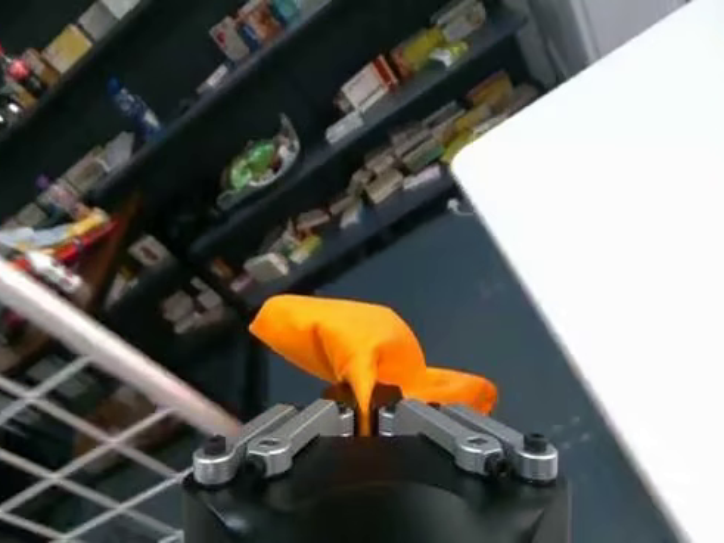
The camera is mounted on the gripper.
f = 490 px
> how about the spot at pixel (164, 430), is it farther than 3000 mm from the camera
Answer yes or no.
No
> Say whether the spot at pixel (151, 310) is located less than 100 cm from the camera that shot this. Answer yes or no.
No
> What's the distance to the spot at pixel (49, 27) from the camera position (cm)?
Its depth is about 151.0 cm.
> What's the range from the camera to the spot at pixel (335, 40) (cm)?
166.0 cm from the camera.
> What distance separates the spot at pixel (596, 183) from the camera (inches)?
Looks like 17.6 in.
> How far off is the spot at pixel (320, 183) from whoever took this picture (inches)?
About 78.8 in.
